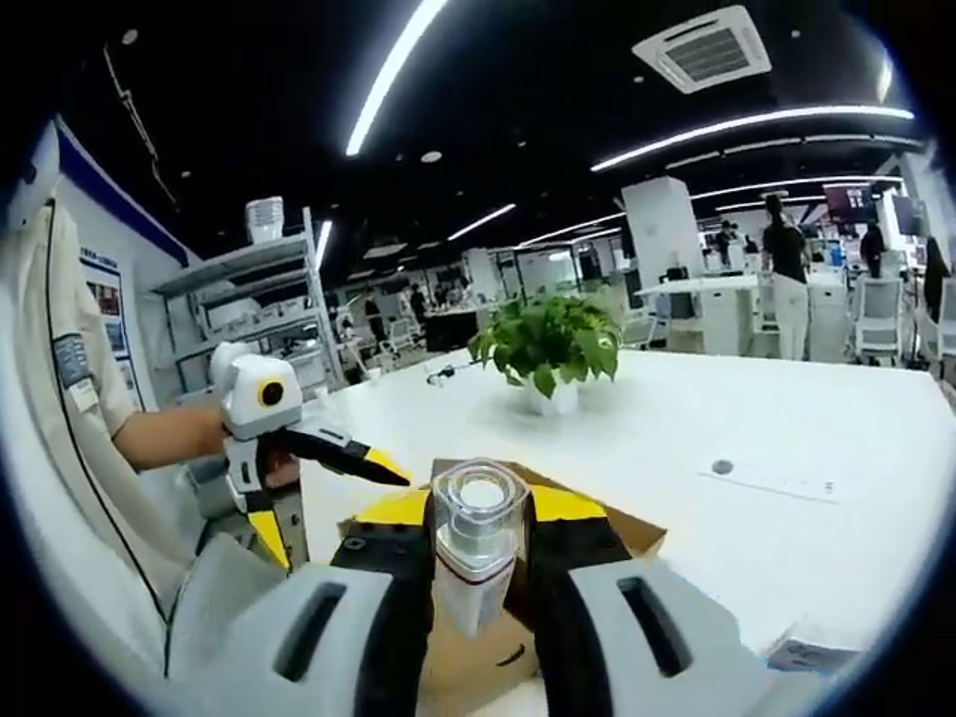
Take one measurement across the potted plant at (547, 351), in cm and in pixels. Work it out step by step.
Physical size ≈ 26.9 cm
Opposite edges: (519, 386), (589, 301)
Size in the image = √((589 - 519)² + (386 - 301)²) = 110 px
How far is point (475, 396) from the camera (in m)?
1.050
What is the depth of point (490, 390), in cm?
106.9
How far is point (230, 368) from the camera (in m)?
0.207
